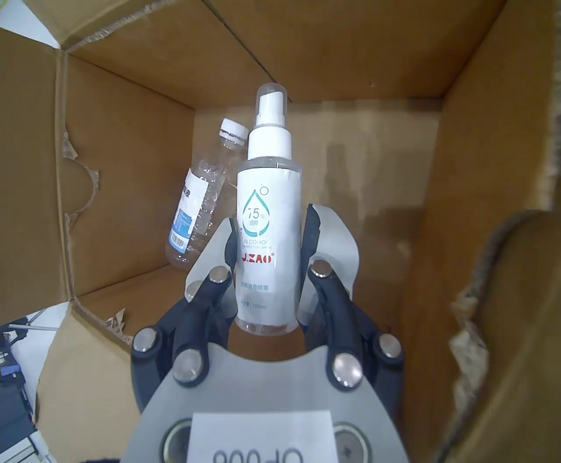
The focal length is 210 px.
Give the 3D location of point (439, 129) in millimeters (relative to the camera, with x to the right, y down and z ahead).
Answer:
(145, -83, 168)

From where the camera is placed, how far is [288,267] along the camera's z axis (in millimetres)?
106

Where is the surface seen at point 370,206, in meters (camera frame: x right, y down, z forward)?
(0.100, -0.019, 0.206)

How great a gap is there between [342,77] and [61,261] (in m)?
0.30

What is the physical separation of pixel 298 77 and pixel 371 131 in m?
0.09

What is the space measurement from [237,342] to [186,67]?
0.24 m

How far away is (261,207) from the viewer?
0.10 m

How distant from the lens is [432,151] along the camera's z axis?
17.8 cm

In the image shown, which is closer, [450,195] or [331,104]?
[450,195]

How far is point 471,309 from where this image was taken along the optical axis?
0.08 meters

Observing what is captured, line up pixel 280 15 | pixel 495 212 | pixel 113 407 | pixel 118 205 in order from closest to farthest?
pixel 495 212 → pixel 280 15 → pixel 113 407 → pixel 118 205

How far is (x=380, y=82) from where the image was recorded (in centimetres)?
16.2

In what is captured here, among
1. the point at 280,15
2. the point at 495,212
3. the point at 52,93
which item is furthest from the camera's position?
the point at 52,93

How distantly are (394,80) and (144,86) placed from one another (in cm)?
24.7

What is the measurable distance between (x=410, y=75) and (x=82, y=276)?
338 millimetres

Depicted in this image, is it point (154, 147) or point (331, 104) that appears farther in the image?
point (154, 147)

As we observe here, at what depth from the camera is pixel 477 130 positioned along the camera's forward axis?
9.6cm

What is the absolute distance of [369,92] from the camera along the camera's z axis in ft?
0.60

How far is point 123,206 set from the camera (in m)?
0.23

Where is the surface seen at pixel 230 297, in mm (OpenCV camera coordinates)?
(-17, 30, 87)

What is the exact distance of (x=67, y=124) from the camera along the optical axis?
0.563 feet

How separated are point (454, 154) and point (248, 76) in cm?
17.3

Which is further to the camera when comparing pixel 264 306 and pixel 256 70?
pixel 256 70
